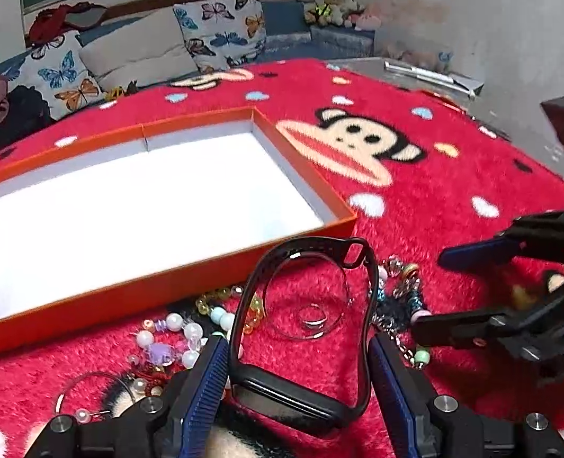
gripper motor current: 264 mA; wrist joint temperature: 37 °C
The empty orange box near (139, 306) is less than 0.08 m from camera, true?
No

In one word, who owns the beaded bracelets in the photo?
Unknown

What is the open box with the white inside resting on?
A red blanket

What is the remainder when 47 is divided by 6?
The remainder is 5

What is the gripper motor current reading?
The gripper motor current is 264 mA.

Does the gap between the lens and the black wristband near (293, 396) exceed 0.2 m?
No

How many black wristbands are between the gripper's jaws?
There is one black wristband between the jaws.

